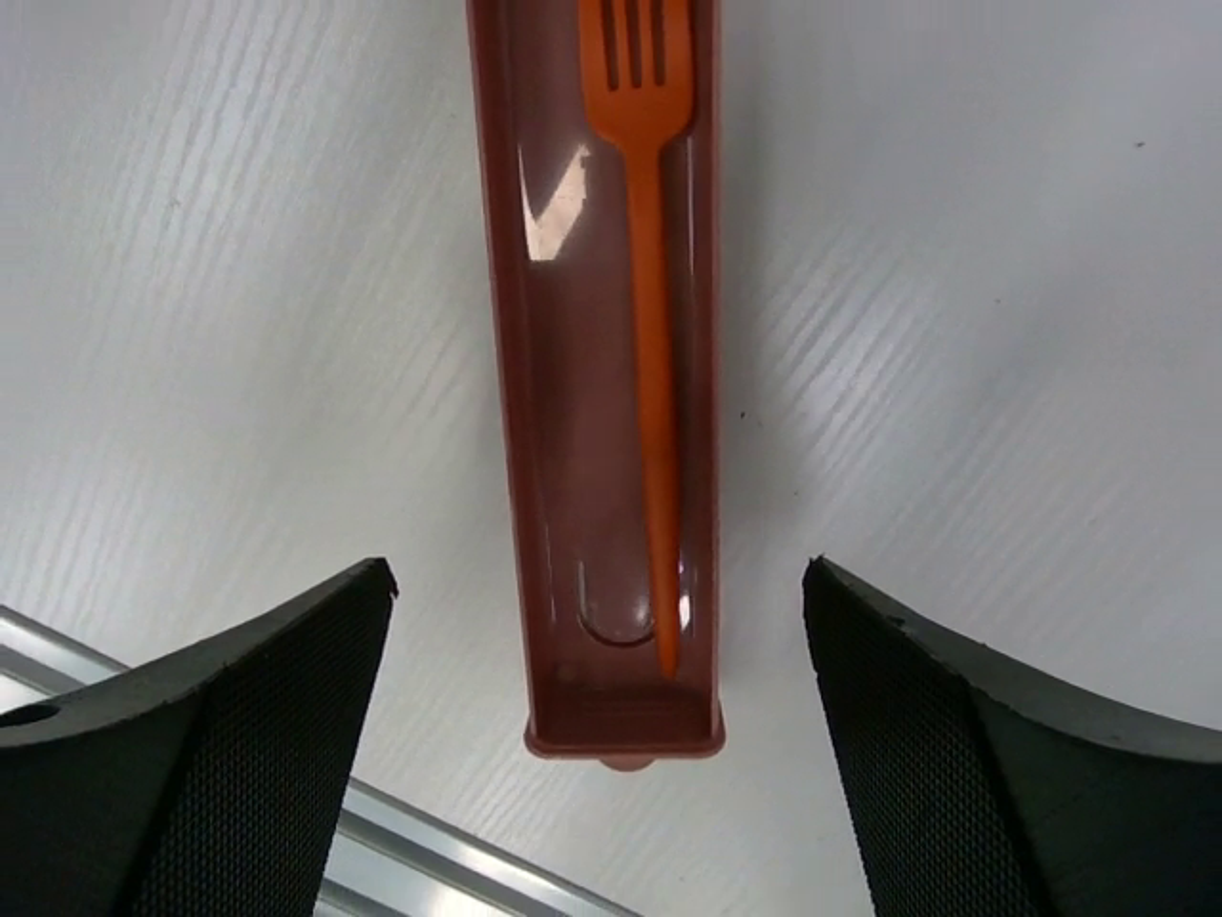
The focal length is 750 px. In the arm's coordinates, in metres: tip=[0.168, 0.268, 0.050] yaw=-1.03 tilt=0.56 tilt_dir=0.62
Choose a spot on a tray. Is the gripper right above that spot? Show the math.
Tray: pixel (545, 423)
Where the gripper would land: (601, 499)
Error right in the image ~ -0.014 m
Error up in the image ~ 0.019 m
Image right, in the arm's axes = (cos(yaw), sin(yaw)) = (cos(-1.03), sin(-1.03)) = (0.515, -0.857)
Image up, in the arm's axes = (-sin(yaw), cos(yaw)) = (0.857, 0.515)
Move = error right * image right + error up * image up = -0.014 * (0.515, -0.857) + 0.019 * (0.857, 0.515) = (0.009, 0.022) m
New position = tip + move = (0.168, 0.268) + (0.009, 0.022) = (0.177, 0.290) m
Length of the move = sqrt(0.009**2 + 0.022**2) = 0.024 m
Lined up (within 0.02 m)? 0.024 >= 0.02, so no
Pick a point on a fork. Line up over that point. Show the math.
Fork: pixel (650, 287)
Where the gripper would land: (601, 499)
Error right in the image ~ 0.010 m
Error up in the image ~ 0.051 m
Image right, in the arm's axes = (cos(yaw), sin(yaw)) = (cos(-1.03), sin(-1.03)) = (0.515, -0.857)
Image up, in the arm's axes = (-sin(yaw), cos(yaw)) = (0.857, 0.515)
Move = error right * image right + error up * image up = 0.010 * (0.515, -0.857) + 0.051 * (0.857, 0.515) = (0.049, 0.018) m
New position = tip + move = (0.168, 0.268) + (0.049, 0.018) = (0.217, 0.286) m
Length of the move = sqrt(0.049**2 + 0.018**2) = 0.052 m
Lined up before the move (within 0.02 m)? 0.052 >= 0.02, so no
